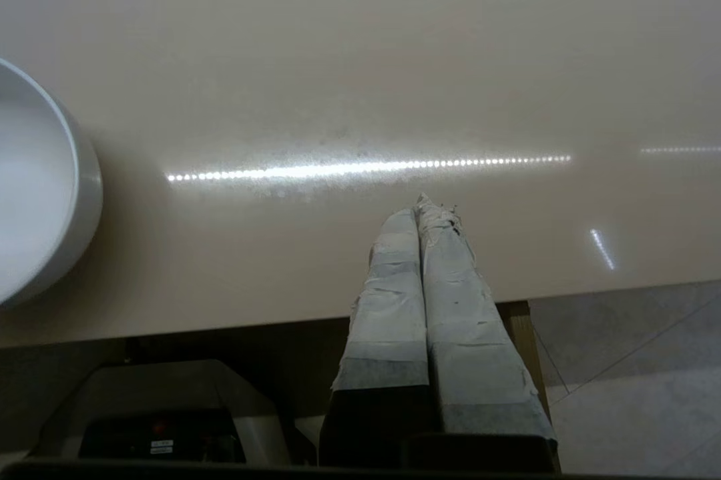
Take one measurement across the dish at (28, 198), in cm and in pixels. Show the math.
True size ≈ 9.4 cm
Edges: (28, 75), (28, 299)
Apparent size = 299 - 75 = 224 px
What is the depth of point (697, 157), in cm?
28.9
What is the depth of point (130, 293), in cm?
23.4
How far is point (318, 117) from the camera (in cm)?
25.8
